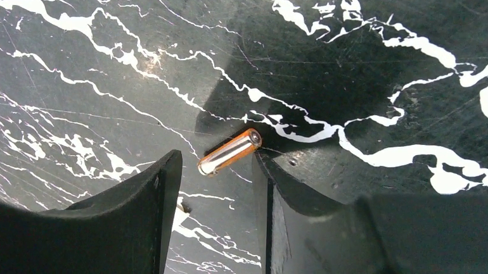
Teleop here, how wide is the orange battery so I can set the jaws?
0.4 inches

So how far away from us is the orange battery in this picture?
Options: 59.1 inches | 26.9 inches | 5.6 inches | 12.3 inches
5.6 inches

